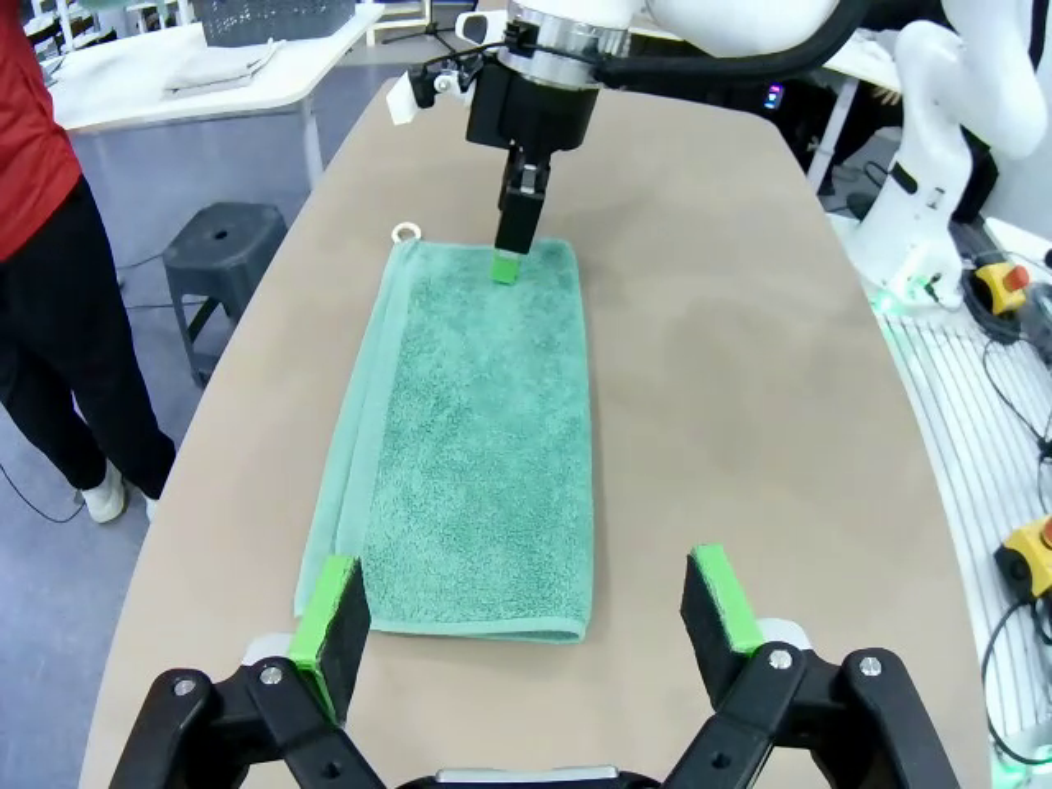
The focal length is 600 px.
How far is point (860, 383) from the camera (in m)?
0.47
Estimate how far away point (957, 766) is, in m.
0.27
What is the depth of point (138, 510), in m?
1.28
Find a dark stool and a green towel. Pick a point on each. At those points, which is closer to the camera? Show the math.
Dark stool: at (217, 258), depth ~ 120.6 cm
Green towel: at (457, 475), depth ~ 39.3 cm
Compare the depths: 39.3 < 120.6
Closer to the camera: green towel
